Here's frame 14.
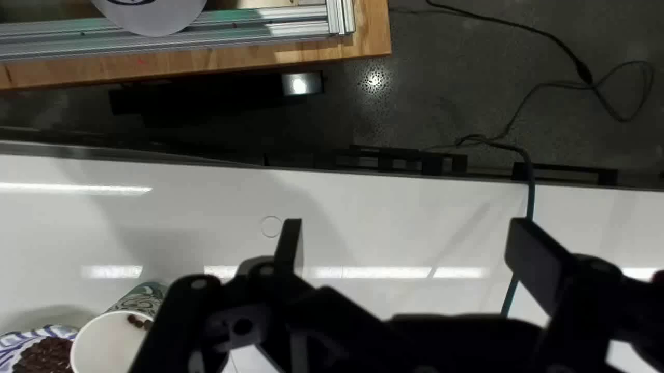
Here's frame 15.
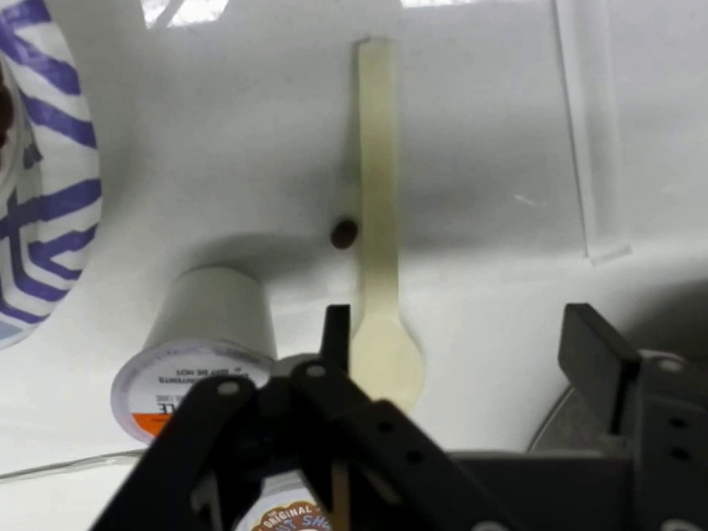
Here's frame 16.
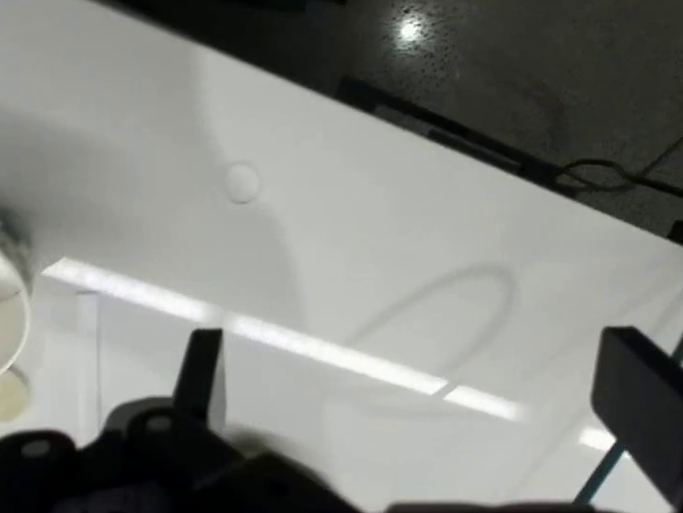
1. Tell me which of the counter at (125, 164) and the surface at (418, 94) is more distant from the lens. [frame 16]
the surface at (418, 94)
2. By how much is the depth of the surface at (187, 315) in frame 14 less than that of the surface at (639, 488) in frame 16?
0.519 m
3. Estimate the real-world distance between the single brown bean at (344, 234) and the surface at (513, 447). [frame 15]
0.155 m
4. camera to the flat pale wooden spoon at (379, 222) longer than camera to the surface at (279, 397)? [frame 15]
yes
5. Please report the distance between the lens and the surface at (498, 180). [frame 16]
0.505 m
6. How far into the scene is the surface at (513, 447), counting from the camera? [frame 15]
0.265 m
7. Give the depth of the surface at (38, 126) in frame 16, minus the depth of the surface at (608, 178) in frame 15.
0.240 m
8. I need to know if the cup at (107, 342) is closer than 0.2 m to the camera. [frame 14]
no
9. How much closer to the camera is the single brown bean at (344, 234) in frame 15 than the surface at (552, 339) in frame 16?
0.368 m
